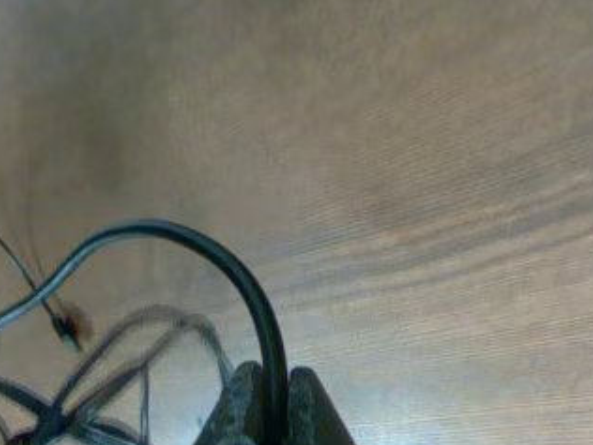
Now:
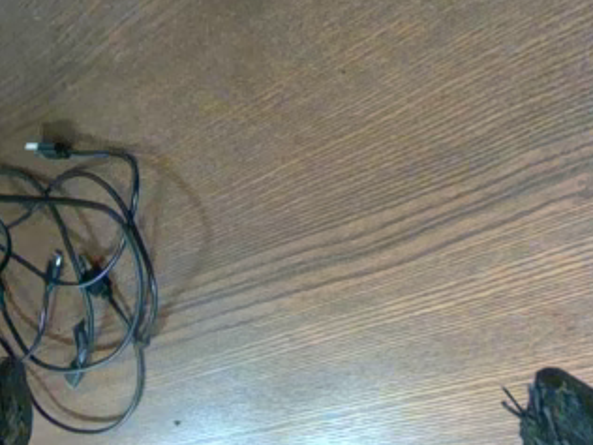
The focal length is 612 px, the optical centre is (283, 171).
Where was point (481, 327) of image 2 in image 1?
[515, 355]
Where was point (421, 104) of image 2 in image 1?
[461, 114]
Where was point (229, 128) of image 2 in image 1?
[261, 129]
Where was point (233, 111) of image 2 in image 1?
[265, 111]
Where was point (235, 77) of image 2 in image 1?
[268, 76]
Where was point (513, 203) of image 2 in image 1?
[556, 227]
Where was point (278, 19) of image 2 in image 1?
[314, 18]
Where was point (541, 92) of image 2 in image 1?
out of view
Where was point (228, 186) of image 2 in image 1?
[257, 188]
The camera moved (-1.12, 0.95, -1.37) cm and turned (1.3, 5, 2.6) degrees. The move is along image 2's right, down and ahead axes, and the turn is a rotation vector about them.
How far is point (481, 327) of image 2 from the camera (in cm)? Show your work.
Match in image 1: (515, 355)
Lens distortion: small
With the camera's turn undone = (515, 355) rotated by (-1.3, -5, -2.6) degrees = (465, 355)
Disparity in y = 355 - 327 = 28 px
Pixels from centre = 355 - 171 = 184 px
Depth = (focal length * move down - pixels from centre * move ahead) / disparity = (612 * 0.95 - 184 * (-1.37)) / 28 = (581.4 - (-252.08)) / 28 = 833.48 / 28 = 29.8 cm
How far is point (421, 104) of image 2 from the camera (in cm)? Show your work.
Match in image 1: (461, 114)
Lens distortion: small
With the camera's turn undone = (461, 114) rotated by (-1.3, -5, -2.6) degrees = (402, 122)
Disparity in x = 402 - 421 = -19 px
Pixels from centre = 402 - 283 = 119 px
Depth = (focal length * move right - pixels from centre * move ahead) / disparity = (612 * (-1.12) - 119 * (-1.37)) / (-19) = (-685.44 - (-163.03)) / (-19) = -522.41 / (-19) = 27.5 cm
